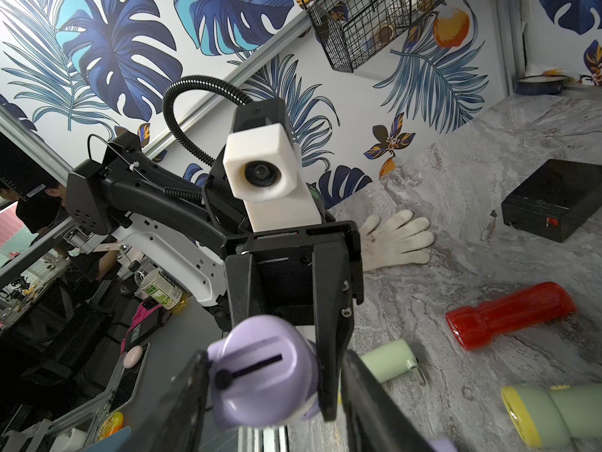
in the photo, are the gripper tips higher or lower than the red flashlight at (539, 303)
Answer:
lower
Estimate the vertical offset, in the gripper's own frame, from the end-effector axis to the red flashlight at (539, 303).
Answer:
down: 121 mm
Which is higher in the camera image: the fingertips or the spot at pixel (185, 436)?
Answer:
the fingertips
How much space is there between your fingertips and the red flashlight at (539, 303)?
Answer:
363 mm
